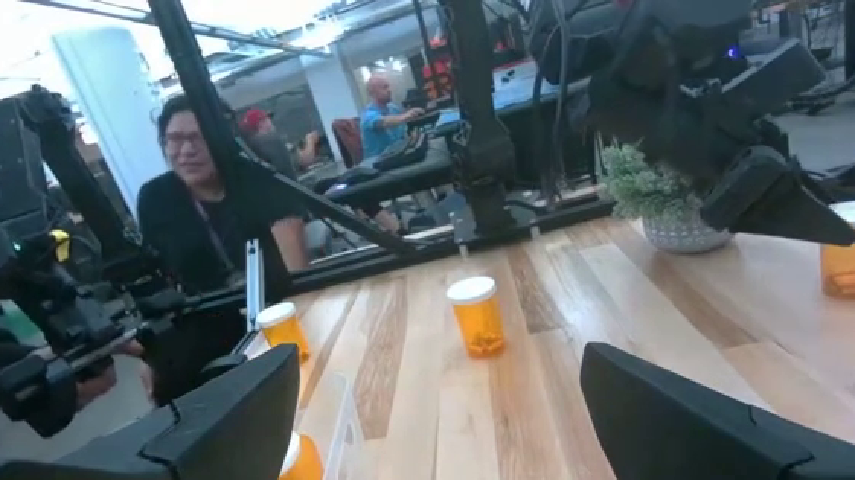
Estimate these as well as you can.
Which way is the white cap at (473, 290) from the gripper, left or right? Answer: Right
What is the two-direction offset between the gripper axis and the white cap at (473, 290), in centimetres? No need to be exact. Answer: Right: 6 centimetres, down: 11 centimetres
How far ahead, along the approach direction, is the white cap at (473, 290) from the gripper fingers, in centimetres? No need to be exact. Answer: 32 centimetres
